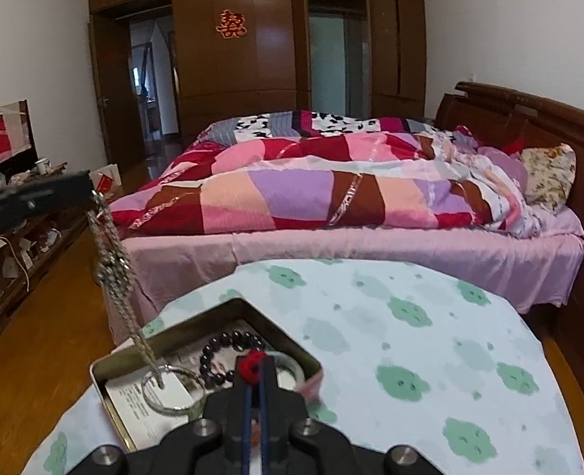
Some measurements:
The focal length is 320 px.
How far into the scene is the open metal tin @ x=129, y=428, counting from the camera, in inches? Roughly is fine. 9 inches
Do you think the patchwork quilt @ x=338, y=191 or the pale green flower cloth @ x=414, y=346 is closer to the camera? the pale green flower cloth
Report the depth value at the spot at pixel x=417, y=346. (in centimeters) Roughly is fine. 35 centimeters
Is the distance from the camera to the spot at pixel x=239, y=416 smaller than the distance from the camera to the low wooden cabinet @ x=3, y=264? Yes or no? yes
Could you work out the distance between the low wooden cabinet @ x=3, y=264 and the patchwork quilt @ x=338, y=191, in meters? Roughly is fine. 1.66 meters
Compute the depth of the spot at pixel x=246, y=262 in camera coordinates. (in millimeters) 882 millimeters
